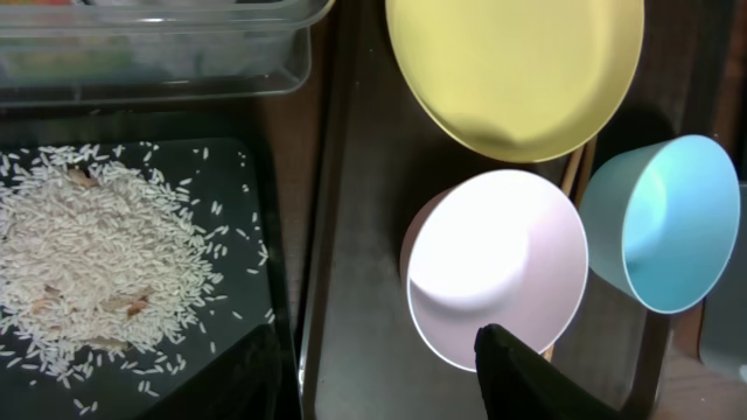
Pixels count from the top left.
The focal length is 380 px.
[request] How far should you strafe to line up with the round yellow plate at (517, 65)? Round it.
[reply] 4 inches to the right, approximately.
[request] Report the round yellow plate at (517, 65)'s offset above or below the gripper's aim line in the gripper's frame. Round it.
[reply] Moving 2 inches up aligns it.
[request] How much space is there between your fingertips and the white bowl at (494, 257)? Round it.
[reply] About 8 inches from the white bowl at (494, 257).
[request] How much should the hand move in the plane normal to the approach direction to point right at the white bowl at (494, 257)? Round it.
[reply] Move 3 inches to the right and 3 inches down.
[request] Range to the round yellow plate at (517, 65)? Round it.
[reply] 10 inches, roughly.
